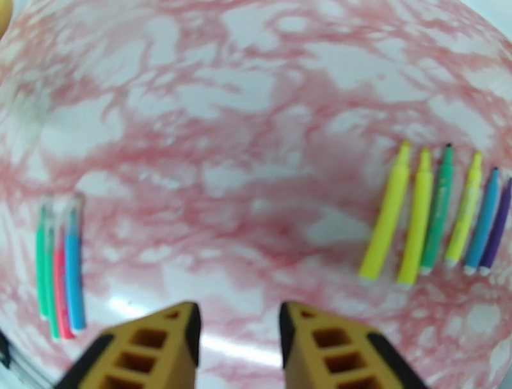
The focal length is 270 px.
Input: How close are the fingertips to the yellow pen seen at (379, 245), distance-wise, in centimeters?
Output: I estimate 13.9 cm.
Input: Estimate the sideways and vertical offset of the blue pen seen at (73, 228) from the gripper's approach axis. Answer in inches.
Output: The alignment correction needed for the blue pen seen at (73, 228) in the gripper's own frame is 6.3 in to the left and 1.9 in down.
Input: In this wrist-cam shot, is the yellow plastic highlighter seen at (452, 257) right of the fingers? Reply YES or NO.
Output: YES.
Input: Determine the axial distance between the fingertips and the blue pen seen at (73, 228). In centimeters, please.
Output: 11.1 cm forward.
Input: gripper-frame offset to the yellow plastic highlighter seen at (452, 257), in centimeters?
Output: In gripper coordinates, the offset from the fingertips to the yellow plastic highlighter seen at (452, 257) is 18.2 cm to the right, 4.9 cm down and 6.4 cm forward.
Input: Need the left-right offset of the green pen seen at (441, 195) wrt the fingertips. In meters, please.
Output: Roughly 0.171 m to the right for the green pen seen at (441, 195).
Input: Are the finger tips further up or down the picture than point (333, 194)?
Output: In the picture, the finger tips appear further down.
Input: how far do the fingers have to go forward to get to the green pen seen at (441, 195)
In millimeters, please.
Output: Estimated 99 mm.
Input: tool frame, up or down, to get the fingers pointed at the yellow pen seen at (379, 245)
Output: In the gripper's own frame, the vertical direction toward the yellow pen seen at (379, 245) is down.
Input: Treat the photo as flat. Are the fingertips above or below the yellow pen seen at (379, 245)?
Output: In the photo, the fingertips are below the yellow pen seen at (379, 245).
